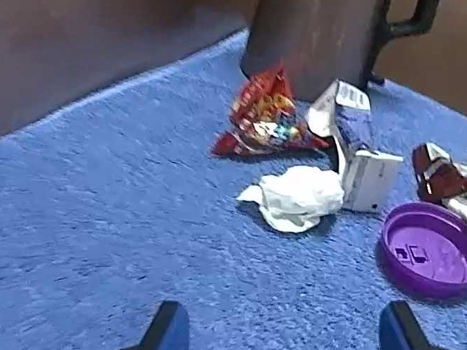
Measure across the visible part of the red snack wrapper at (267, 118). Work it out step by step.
Physical size ≈ 6.8 cm
Edges: (263, 72), (270, 152)
Apparent size = sqrt((270 - 263)^2 + (152 - 72)^2) = 80 px
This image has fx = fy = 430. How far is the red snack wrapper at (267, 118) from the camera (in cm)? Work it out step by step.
Distance from the camera = focal length * physical size / apparent size = 430 * 6.8 / 80 = 36.5 cm
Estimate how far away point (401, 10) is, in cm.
107.0
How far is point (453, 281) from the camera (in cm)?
27.1
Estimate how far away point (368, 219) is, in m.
0.330
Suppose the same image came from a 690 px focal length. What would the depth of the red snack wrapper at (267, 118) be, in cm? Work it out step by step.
Distance from the camera = focal length * physical size / apparent size = 690 * 6.8 / 80 = 58.6 cm
